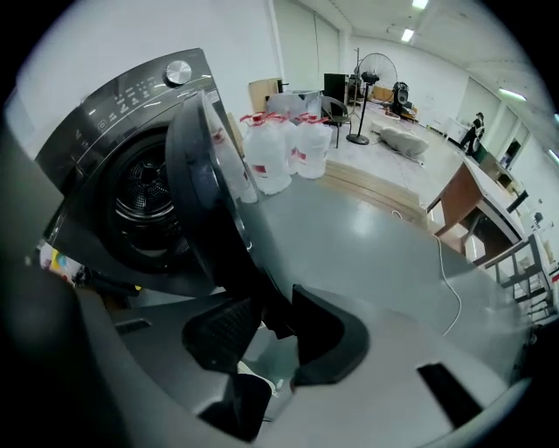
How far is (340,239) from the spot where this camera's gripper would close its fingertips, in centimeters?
67.9

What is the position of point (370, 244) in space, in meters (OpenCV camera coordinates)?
(0.509, 0.125, 0.643)

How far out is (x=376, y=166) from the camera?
1.397 meters

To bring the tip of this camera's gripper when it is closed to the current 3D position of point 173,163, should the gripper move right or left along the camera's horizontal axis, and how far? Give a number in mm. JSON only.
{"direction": "left", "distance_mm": 62}

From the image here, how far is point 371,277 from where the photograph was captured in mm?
548

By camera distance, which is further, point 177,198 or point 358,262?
point 358,262

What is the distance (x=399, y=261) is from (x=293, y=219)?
0.665 m

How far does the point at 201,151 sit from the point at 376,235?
34.15 inches

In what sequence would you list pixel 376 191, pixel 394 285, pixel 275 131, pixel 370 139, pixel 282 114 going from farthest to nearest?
pixel 370 139, pixel 282 114, pixel 376 191, pixel 275 131, pixel 394 285

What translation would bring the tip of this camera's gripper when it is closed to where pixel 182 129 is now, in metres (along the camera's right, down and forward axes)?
(-0.061, -0.117, -0.039)

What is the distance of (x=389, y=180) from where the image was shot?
3.935ft

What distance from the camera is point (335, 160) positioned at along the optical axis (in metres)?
1.552

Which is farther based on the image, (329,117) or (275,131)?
(329,117)

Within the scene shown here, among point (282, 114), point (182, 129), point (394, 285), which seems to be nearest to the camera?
point (182, 129)

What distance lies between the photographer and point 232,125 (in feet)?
3.691

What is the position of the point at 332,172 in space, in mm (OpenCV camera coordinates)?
(515, -481, 1189)

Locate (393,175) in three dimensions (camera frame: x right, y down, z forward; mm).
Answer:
(1401, -574, 1269)

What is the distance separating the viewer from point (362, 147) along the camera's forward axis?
5.657 ft

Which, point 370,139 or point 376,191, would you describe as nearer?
point 376,191

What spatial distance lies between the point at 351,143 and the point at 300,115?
4.954 feet

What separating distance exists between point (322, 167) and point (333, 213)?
0.502m

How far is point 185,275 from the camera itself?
45.2 cm

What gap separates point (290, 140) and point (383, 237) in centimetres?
94.9

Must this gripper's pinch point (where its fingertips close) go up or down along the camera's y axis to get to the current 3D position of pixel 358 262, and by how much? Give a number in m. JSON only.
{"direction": "down", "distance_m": 0.152}

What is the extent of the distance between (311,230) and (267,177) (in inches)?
17.81

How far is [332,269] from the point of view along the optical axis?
0.607m

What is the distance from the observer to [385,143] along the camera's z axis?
179.8cm
